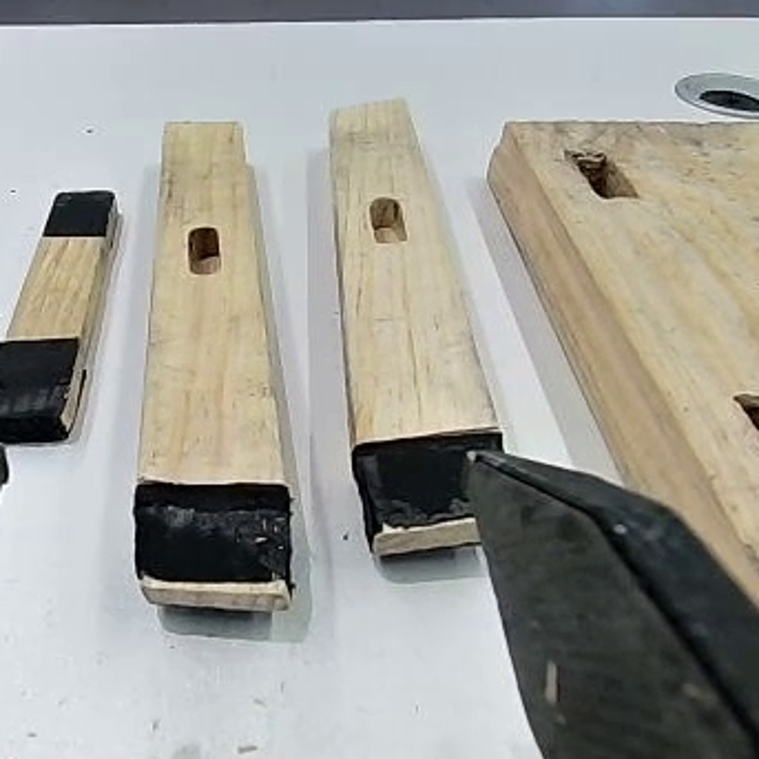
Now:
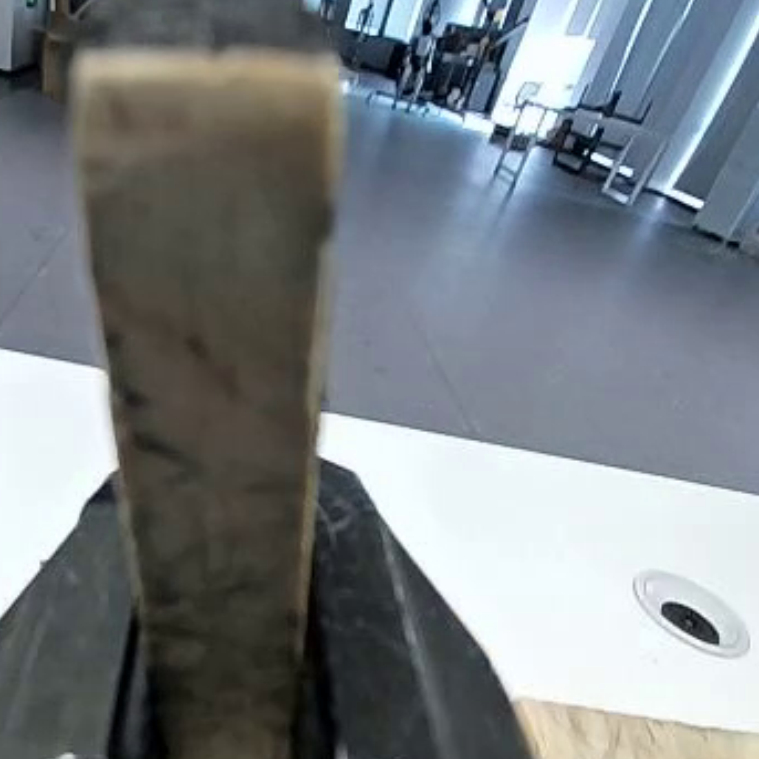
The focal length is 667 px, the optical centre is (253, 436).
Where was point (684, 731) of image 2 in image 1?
[679, 125]
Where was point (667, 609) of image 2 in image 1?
[708, 95]
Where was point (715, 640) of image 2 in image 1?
[758, 108]
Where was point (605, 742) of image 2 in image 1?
[587, 135]
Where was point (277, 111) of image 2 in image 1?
out of view
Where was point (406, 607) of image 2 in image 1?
on the gripper
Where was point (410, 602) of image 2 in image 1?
on the gripper
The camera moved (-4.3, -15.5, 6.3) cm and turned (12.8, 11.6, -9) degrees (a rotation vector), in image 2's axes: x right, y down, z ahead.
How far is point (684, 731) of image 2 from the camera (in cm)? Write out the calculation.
In image 1: (679, 125)
Lens distortion: small
Corrected for the turn = (679, 125) rotated by (-12.8, -11.6, 9) degrees = (515, 361)
Shift in y = 361 − 731 = -370 px
Pixels from centre = 361 − 436 = -75 px
Depth = (focal length × move down − pixels from centre × move ahead) / shift = (667 × (-15.5) − (-75) × 6.3) / (-370) = (-10338.5 − (-472.5)) / (-370) = -9866 / (-370) = 26.7 cm
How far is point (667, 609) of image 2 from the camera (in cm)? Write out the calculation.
In image 1: (708, 95)
Lens distortion: small
Corrected for the turn = (708, 95) rotated by (-12.8, -11.6, 9) degrees = (538, 342)
Shift in y = 342 − 609 = -267 px
Pixels from centre = 342 − 436 = -94 px
Depth = (focal length × move down − pixels from centre × move ahead) / shift = (667 × (-15.5) − (-94) × 6.3) / (-267) = (-10338.5 − (-592.2)) / (-267) = -9746.3 / (-267) = 36.5 cm
